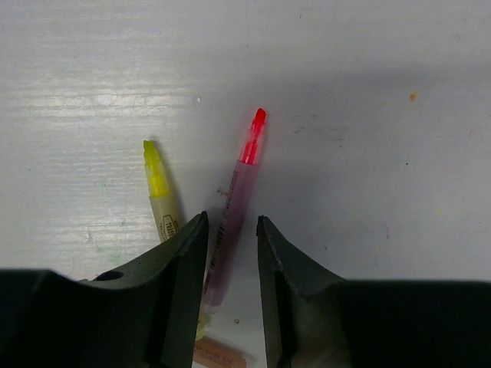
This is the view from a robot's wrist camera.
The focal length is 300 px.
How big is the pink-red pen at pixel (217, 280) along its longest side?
I'd say 11.2cm.
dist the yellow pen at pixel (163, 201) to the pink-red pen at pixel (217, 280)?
~5.1cm
